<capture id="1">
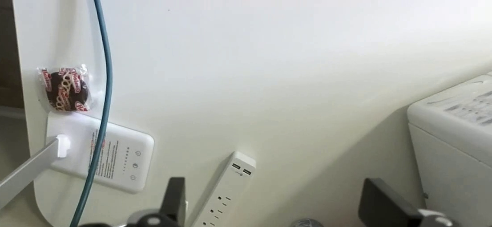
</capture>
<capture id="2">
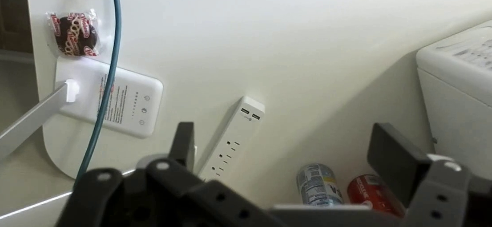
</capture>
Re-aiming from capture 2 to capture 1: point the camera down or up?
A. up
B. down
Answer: A
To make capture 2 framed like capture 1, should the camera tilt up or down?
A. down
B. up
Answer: B
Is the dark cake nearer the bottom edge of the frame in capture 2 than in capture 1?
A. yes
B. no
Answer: B
